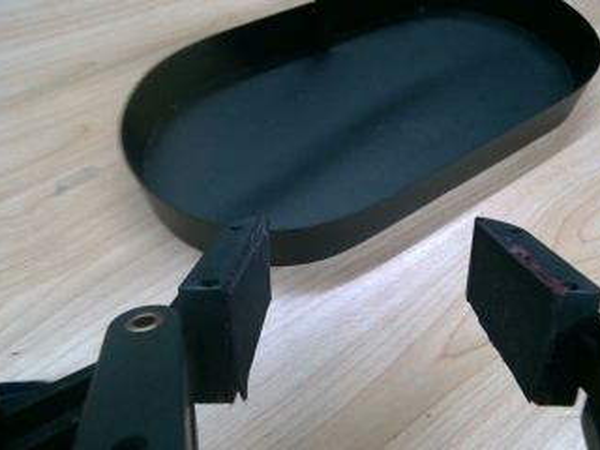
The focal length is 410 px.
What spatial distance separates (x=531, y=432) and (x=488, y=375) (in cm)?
2.4

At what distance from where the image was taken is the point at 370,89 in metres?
0.259

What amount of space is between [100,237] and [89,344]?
53 millimetres

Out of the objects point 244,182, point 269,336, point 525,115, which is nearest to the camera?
point 269,336

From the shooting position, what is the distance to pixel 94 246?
201 millimetres

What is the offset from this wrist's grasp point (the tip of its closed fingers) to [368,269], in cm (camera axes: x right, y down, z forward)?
(1.3, 1.3, 7.5)

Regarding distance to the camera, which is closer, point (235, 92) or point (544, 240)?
point (544, 240)

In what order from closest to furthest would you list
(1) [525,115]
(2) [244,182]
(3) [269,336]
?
(3) [269,336] → (2) [244,182] → (1) [525,115]

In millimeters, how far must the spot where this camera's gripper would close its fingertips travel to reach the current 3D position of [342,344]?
69

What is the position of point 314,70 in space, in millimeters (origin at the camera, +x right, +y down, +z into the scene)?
(10, -103, 271)

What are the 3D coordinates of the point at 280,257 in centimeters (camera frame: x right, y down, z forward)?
(-0.8, 1.5, 18.3)

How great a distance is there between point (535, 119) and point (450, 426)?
157 mm

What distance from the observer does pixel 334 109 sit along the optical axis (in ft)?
0.818

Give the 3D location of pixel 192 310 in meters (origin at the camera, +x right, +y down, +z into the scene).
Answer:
(-0.018, 0.014, 0.070)

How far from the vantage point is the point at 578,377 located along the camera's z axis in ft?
0.212

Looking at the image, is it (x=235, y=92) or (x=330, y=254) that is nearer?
(x=330, y=254)

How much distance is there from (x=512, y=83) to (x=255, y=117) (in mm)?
171

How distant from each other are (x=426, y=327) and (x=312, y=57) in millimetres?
199

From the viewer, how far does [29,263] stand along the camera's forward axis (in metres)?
0.197

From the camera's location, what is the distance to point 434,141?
231 mm

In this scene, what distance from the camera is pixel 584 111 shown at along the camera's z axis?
24.5 cm

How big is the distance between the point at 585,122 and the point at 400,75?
0.393ft

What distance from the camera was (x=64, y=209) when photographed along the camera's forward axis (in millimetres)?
214

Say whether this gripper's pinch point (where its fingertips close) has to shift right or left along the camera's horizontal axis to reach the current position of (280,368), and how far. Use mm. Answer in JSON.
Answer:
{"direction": "left", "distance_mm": 26}

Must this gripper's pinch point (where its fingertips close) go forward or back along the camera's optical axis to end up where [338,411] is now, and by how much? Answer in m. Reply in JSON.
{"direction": "forward", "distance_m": 0.041}

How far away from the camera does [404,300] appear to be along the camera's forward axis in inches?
6.97

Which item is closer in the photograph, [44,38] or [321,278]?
[321,278]
